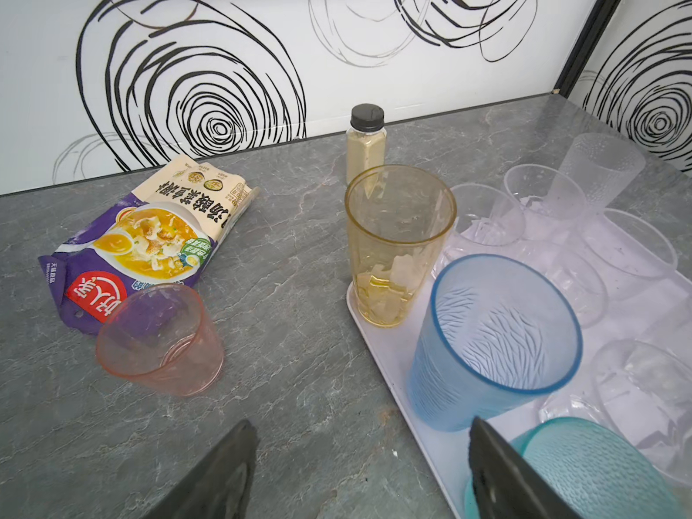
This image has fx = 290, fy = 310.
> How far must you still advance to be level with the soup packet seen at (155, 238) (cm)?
26.6
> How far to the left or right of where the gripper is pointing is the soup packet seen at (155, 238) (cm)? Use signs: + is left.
+24.3
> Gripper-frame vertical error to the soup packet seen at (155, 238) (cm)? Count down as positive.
+4.1
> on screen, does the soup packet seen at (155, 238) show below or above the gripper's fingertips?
above
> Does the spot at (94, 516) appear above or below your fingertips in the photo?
below
